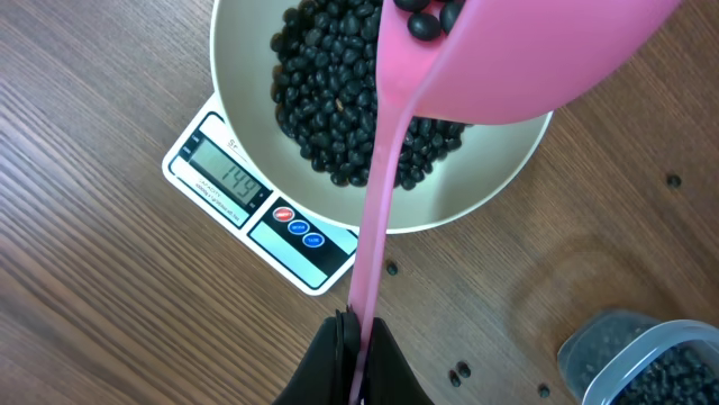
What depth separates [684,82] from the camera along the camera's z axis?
0.924 ft

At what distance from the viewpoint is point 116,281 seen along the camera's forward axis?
287 mm

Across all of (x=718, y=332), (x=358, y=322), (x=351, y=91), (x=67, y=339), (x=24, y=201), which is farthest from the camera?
(x=67, y=339)

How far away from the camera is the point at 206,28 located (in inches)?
10.19

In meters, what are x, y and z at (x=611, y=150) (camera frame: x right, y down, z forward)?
(0.204, -0.041, 0.288)

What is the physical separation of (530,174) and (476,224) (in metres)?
0.06

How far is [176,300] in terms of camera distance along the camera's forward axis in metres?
0.29

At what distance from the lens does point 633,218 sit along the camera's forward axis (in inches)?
11.77

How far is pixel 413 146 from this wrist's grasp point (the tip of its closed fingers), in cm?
14.9

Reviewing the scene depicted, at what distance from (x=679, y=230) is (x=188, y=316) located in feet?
1.36

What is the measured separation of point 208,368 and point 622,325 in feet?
1.10

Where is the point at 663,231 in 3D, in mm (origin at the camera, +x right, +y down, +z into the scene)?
(258, 24, 302)

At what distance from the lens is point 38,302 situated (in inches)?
11.32

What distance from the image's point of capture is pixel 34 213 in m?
0.28

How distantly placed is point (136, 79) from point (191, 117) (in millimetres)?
47

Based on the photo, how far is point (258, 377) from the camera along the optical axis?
1.008 ft

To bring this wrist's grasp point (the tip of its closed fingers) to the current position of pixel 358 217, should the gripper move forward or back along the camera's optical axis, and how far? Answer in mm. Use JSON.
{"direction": "forward", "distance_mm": 99}

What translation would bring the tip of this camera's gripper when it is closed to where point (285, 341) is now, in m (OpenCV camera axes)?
(-0.058, 0.081, 0.208)

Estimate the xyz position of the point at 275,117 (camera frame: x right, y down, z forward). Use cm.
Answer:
(-4.8, -5.1, 22.1)

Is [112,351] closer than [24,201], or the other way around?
[24,201]

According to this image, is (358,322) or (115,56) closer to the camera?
(358,322)

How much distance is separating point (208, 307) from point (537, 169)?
0.29 m

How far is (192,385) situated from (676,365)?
402 mm

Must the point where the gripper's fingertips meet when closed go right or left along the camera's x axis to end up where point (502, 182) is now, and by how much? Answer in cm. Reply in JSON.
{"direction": "right", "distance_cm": 7.4}

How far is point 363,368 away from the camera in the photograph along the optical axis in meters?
0.08

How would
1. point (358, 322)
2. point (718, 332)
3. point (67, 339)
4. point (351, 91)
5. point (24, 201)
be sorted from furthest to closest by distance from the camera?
point (67, 339), point (24, 201), point (718, 332), point (351, 91), point (358, 322)

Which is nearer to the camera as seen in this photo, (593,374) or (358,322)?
(358,322)
